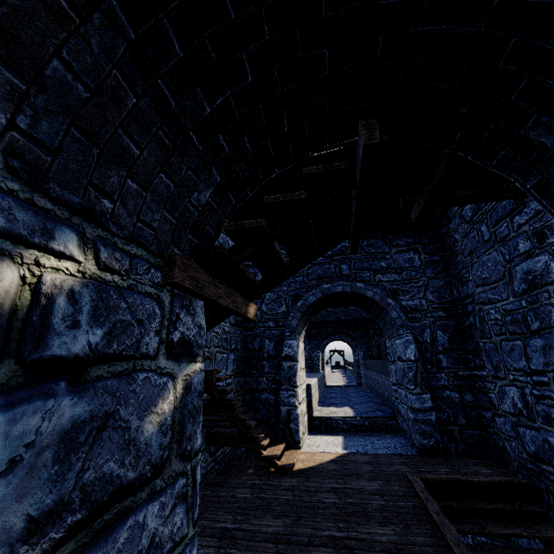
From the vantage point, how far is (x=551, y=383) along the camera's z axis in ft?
14.4

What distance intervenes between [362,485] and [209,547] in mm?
2933

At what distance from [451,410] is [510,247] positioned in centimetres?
418

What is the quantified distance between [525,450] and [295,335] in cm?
523

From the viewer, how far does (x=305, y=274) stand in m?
8.49

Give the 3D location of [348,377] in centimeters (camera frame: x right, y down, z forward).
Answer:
(940, 1328, 3647)

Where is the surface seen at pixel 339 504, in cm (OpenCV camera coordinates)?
(101, 366, 446)

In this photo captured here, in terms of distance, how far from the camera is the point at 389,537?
3578mm

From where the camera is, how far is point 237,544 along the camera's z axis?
3.54 meters

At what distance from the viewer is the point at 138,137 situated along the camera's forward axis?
4.84 ft

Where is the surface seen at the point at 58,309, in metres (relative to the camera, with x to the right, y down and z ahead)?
(-0.88, 0.13, 1.11)

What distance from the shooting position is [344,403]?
11.6 meters

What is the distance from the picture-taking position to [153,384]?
1646 mm

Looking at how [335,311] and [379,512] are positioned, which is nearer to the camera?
[379,512]

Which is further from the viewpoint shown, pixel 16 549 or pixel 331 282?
pixel 331 282

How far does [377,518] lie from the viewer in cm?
401

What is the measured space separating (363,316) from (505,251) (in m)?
14.0

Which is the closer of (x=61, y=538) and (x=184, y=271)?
(x=61, y=538)

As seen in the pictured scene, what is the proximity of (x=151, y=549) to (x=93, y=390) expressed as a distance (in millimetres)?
1016

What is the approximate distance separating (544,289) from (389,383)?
6199 millimetres

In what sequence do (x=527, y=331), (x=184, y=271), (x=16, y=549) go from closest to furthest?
(x=16, y=549)
(x=184, y=271)
(x=527, y=331)

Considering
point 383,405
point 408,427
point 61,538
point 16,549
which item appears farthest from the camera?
point 383,405

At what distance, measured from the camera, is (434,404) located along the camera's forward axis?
689cm
